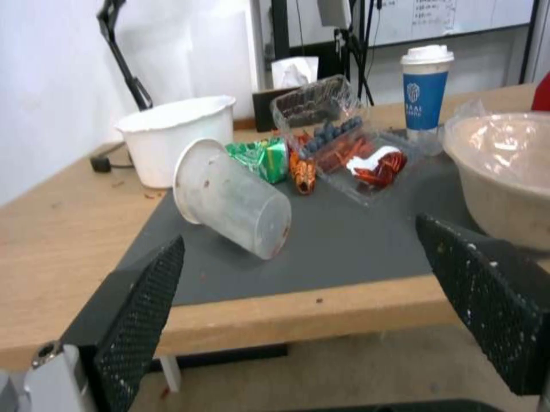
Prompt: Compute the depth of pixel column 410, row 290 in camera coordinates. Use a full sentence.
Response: Pixel column 410, row 290 has a depth from the camera of 249 millimetres.

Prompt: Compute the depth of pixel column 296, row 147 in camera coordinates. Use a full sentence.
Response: Pixel column 296, row 147 has a depth from the camera of 428 millimetres.

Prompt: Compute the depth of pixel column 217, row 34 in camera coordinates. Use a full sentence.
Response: Pixel column 217, row 34 has a depth from the camera of 728 millimetres.

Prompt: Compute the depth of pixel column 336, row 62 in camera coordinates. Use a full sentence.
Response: Pixel column 336, row 62 has a depth from the camera of 2399 millimetres.

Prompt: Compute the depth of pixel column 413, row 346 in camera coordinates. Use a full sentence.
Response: Pixel column 413, row 346 has a depth from the camera of 1144 millimetres.

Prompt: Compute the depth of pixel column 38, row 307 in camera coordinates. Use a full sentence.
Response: Pixel column 38, row 307 has a depth from the camera of 299 millimetres.

